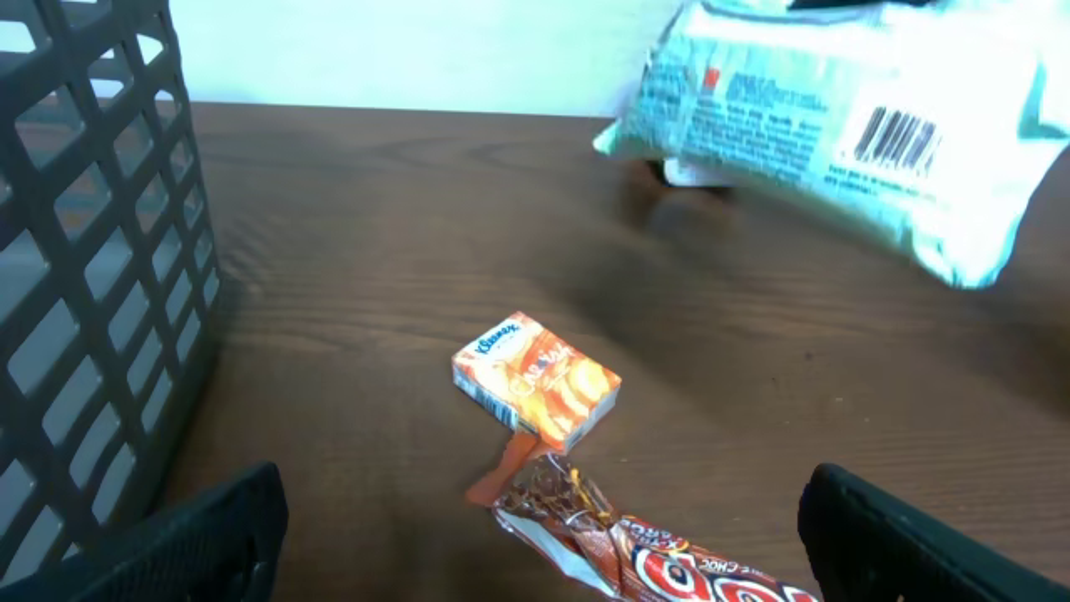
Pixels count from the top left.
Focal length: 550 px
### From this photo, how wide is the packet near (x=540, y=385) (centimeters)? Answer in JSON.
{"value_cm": 5.4}

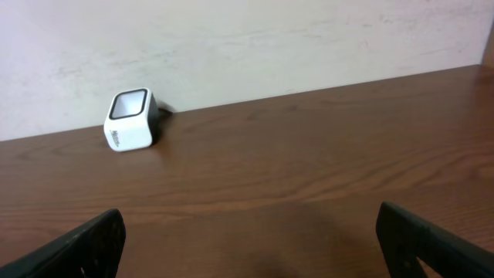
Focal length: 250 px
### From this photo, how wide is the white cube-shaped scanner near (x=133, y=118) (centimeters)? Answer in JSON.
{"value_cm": 11.2}

